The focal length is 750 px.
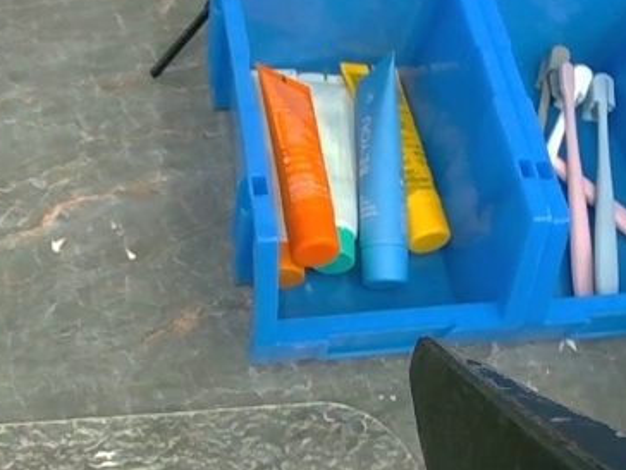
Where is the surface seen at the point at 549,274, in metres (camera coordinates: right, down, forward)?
(0.123, 0.022, 0.417)

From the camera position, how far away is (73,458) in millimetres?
401

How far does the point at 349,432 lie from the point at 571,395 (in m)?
0.143

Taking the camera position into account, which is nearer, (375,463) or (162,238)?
(375,463)

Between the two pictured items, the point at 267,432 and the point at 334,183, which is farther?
the point at 334,183

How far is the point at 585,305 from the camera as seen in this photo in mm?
446

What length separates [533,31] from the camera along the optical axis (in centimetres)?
56.1

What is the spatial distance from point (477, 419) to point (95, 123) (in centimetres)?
44.1

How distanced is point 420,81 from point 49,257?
0.275 metres

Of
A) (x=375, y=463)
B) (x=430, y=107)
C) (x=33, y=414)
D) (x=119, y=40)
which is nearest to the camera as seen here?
(x=33, y=414)

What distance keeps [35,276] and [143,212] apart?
3.21 inches

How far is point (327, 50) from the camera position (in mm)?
536

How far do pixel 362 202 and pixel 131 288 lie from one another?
0.506 ft

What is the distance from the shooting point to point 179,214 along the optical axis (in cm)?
48.7

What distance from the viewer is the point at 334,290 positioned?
1.561 feet

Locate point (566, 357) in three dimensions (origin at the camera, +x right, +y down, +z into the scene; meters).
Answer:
(0.157, 0.077, 0.492)

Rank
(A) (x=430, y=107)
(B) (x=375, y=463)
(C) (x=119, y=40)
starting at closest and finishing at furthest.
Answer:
(B) (x=375, y=463) < (A) (x=430, y=107) < (C) (x=119, y=40)

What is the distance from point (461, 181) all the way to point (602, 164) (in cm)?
12.4

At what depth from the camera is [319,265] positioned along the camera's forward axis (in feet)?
1.536

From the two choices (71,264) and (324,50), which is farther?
(324,50)

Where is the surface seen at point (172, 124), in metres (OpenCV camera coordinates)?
(-0.100, -0.077, 0.518)

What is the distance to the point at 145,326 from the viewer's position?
44.6 cm

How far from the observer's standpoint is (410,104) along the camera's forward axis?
0.545 m
